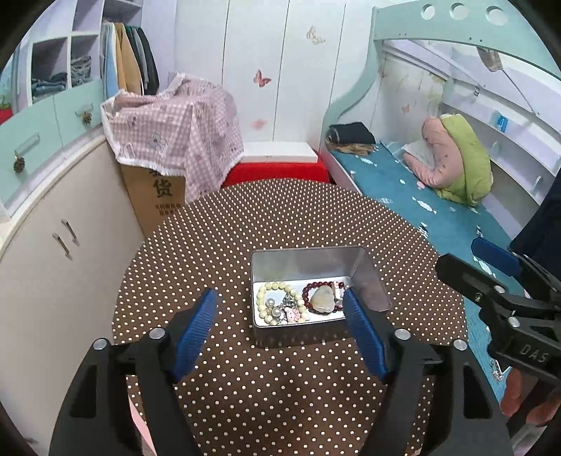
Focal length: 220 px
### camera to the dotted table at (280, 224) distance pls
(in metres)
Roughly 0.392 metres

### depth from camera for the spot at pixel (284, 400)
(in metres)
Roughly 0.185 metres

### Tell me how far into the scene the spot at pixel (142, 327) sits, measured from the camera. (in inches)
Roughly 8.9 inches

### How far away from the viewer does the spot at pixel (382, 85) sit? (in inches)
Roughly 50.9 inches

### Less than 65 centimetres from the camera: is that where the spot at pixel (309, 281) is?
Yep

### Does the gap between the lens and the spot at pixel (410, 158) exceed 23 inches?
Yep

